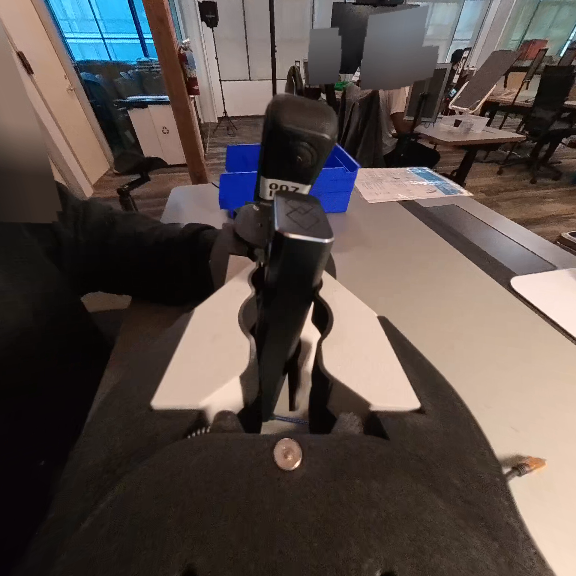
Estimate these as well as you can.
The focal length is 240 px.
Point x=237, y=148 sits 0.62 meters from the camera.
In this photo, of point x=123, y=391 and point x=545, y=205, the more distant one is point x=545, y=205.
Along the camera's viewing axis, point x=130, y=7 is 3.87 meters out.
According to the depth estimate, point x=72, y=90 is 2.85 meters from the camera.
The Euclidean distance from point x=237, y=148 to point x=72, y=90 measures 3.82 meters.
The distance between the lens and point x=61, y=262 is 0.31 meters.
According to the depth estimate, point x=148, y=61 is 4.04 meters from the camera.
